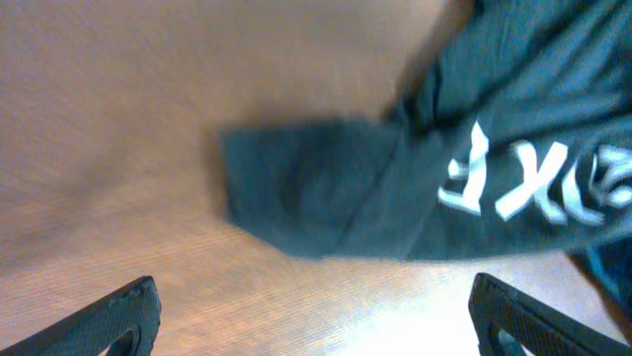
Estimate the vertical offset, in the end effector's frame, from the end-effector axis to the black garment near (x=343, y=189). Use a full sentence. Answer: For the arm to point straight at the black garment near (x=343, y=189), its up/down shift in the gripper's frame is 0.048 m down.
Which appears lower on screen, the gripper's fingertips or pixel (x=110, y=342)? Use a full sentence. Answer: Pixel (x=110, y=342) is lower in the photo.
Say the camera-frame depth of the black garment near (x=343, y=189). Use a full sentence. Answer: From where the picture was taken, the black garment near (x=343, y=189) is about 0.256 m away.
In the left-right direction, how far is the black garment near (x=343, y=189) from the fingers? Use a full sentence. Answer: The TCP must translate sideways to align with the black garment near (x=343, y=189), by 0.021 m to the right.
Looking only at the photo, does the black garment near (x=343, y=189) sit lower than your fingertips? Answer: No.
